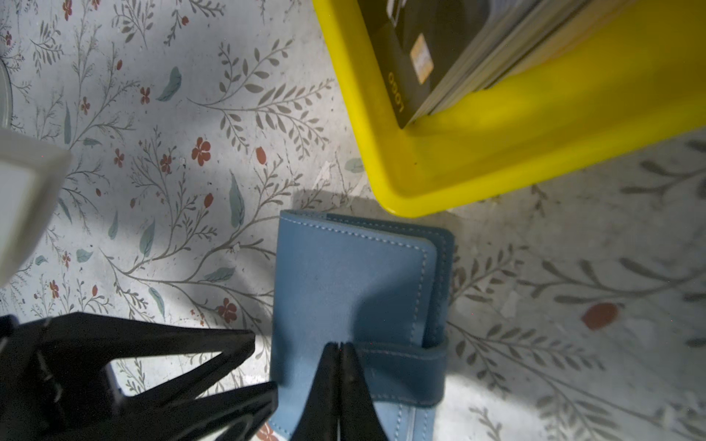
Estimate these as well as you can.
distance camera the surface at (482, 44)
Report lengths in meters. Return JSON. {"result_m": 0.061}
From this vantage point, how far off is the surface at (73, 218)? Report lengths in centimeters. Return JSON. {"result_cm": 23.0}
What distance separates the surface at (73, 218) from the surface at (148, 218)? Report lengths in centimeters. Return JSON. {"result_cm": 11.6}
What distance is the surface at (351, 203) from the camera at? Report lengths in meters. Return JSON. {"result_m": 0.119}
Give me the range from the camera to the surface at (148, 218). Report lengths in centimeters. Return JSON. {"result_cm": 18.4}
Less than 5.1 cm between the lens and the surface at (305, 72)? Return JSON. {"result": false}
